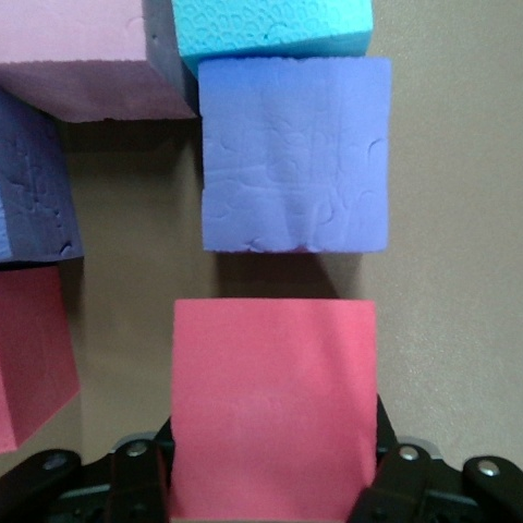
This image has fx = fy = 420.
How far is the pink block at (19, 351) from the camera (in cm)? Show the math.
Actual size: about 6.1 cm
Endpoints: (19, 270), (19, 445)
Apparent size = 445 - 270 = 175 px
Depth = focal length * actual size / apparent size = 420 * 6.1 / 175 = 14.6 cm
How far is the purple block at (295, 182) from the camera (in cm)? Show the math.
Actual size: about 5.9 cm
Endpoints: (295, 60), (295, 251)
Apparent size = 251 - 60 = 191 px
Depth = focal length * actual size / apparent size = 420 * 5.9 / 191 = 13.0 cm
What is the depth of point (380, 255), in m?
0.191
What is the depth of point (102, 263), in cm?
19.1
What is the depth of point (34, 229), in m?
0.148
